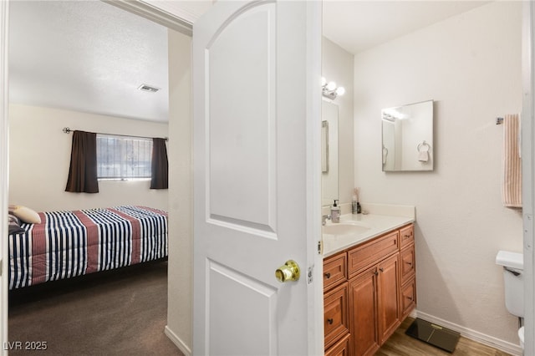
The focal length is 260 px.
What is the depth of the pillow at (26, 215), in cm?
304.7
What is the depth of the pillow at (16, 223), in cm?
267.2
